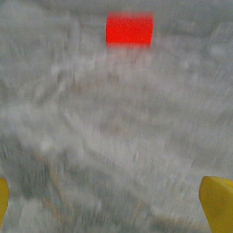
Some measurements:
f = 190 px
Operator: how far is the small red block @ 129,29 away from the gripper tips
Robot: 21.7 cm
